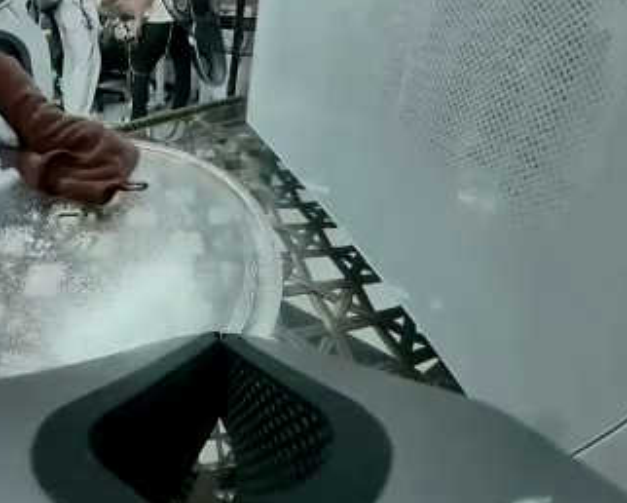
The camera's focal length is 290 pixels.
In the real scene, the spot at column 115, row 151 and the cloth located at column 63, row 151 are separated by 0.04 m, point to point.
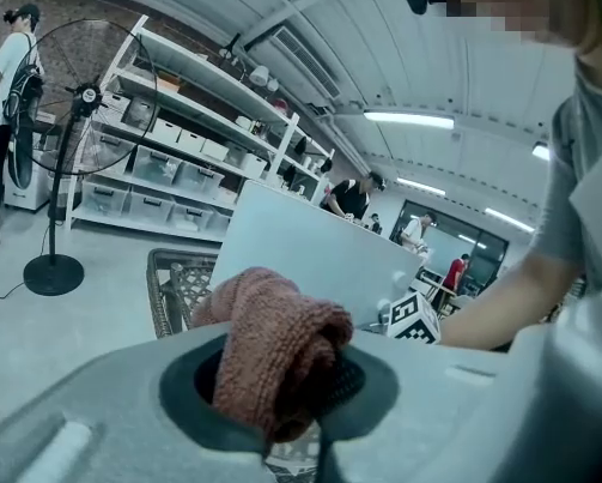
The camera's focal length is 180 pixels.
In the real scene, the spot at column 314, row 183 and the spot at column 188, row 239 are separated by 2.18 m, point to point.
